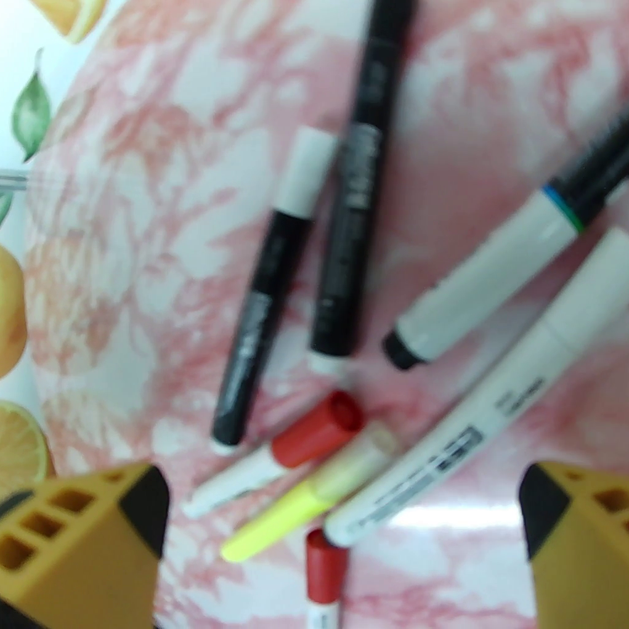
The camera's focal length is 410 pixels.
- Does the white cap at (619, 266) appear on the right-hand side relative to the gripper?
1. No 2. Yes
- 2
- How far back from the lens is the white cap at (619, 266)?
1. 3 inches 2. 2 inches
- 1
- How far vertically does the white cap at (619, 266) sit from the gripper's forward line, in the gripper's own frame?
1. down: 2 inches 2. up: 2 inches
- 2
